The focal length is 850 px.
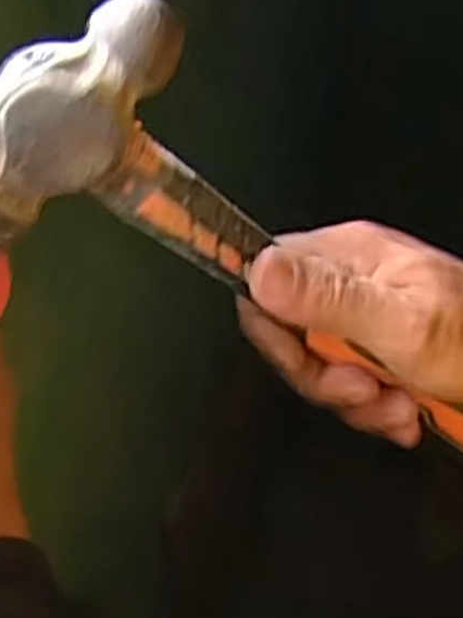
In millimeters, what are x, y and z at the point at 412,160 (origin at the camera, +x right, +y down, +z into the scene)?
(369, -303, 1709)

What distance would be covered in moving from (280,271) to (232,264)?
1.9cm

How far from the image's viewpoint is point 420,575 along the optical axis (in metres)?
1.517

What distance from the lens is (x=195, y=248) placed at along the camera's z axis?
30.6 centimetres

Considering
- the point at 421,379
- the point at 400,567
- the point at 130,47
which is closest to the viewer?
the point at 130,47

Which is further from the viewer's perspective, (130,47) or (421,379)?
(421,379)

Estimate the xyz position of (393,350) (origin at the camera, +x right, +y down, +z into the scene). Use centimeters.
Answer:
(6.1, 1.5, 31.8)

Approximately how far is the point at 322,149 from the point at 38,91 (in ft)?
4.658

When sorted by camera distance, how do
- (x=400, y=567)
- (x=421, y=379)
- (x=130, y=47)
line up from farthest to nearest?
1. (x=400, y=567)
2. (x=421, y=379)
3. (x=130, y=47)

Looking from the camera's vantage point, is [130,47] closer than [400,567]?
Yes

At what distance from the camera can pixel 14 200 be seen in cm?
27.7

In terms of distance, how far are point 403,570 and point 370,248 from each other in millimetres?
1297

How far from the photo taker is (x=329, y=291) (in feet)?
1.029

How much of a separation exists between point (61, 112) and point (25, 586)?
6.43 inches

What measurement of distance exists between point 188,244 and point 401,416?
12.6 centimetres

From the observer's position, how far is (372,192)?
176.2cm

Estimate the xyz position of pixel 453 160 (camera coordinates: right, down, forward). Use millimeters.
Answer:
(456, -305, 1717)

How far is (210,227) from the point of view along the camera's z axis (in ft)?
0.993

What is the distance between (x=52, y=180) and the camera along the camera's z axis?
27.5 centimetres

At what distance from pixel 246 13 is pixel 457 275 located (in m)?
0.978

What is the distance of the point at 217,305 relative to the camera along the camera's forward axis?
1.410 metres

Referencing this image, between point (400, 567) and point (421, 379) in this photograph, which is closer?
point (421, 379)

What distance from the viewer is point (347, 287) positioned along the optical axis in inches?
12.41
